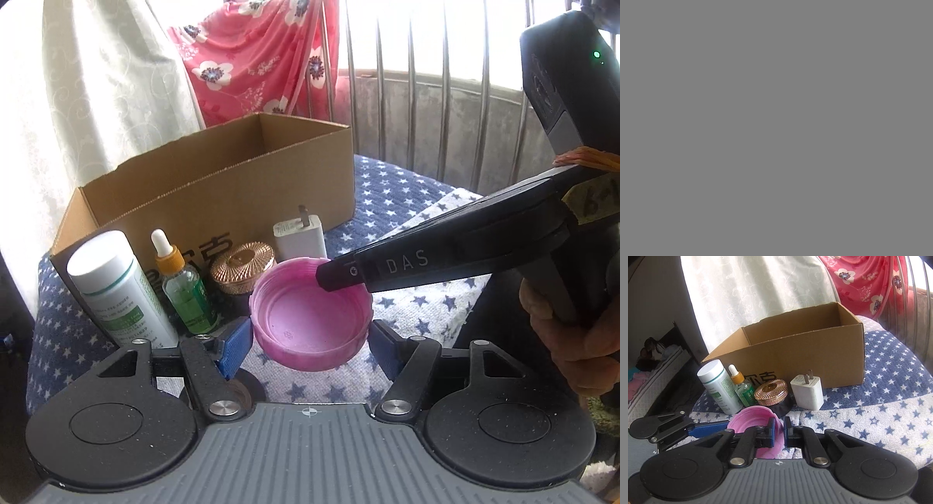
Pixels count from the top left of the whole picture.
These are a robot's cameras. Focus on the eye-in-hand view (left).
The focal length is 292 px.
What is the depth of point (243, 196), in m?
0.24
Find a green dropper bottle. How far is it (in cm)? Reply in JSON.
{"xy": [186, 287], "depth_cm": 20.6}
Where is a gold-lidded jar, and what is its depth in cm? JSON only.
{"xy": [242, 268], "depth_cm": 22.1}
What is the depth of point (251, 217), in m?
0.25
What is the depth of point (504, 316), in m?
0.21
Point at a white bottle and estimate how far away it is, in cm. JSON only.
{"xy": [116, 287], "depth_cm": 15.5}
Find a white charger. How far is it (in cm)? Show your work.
Location: (300, 237)
Edge pixels: (274, 237), (322, 230)
Size in pixels = √((322 − 274)² + (237 − 230)²) = 49 px
True size ≈ 4.1 cm
Depth = focal length × true size / size in pixels = 292 × 4.1 / 49 = 24.4 cm
